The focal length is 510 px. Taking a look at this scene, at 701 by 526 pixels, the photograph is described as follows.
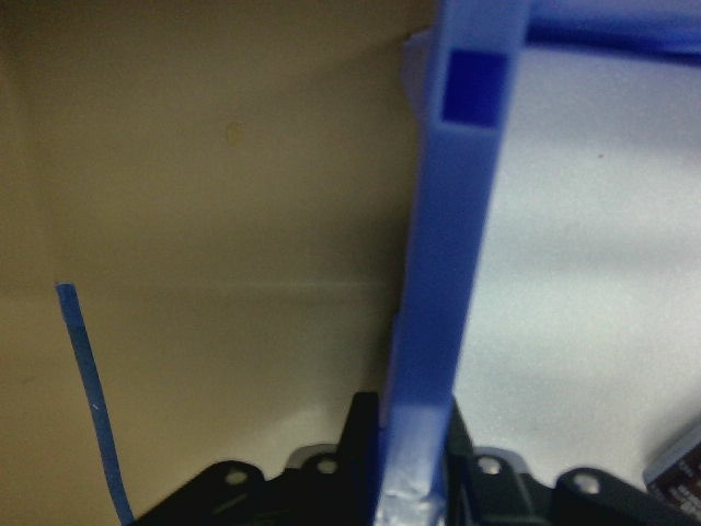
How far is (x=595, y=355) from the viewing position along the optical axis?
24.4cm

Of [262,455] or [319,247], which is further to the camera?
[262,455]

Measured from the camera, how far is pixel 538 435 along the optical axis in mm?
264

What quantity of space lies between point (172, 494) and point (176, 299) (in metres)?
0.156

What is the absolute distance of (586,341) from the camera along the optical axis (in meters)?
0.241

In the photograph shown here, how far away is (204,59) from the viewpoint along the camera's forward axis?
8.03 inches

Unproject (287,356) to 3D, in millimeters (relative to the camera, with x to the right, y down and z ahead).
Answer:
(-34, 47, 255)

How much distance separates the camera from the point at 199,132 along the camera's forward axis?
215 millimetres

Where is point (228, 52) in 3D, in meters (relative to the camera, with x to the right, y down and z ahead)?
(-0.051, -0.085, 0.203)

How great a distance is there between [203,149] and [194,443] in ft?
0.532

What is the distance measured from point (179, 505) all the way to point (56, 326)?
0.641ft

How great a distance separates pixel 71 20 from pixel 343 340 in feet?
0.586

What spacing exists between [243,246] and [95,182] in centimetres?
7.1

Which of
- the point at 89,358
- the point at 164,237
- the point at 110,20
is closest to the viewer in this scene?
the point at 110,20

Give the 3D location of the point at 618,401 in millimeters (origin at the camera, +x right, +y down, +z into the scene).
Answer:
(132, 69, 253)

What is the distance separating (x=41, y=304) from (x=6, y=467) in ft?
0.396

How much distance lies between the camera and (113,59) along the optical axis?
0.206 meters

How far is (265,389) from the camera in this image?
264 mm

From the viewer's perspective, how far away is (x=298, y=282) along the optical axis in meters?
0.239

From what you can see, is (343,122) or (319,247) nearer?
(343,122)

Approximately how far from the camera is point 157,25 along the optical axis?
0.656 ft

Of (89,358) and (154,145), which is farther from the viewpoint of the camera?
(89,358)

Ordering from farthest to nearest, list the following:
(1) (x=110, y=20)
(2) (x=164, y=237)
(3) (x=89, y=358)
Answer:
1. (3) (x=89, y=358)
2. (2) (x=164, y=237)
3. (1) (x=110, y=20)
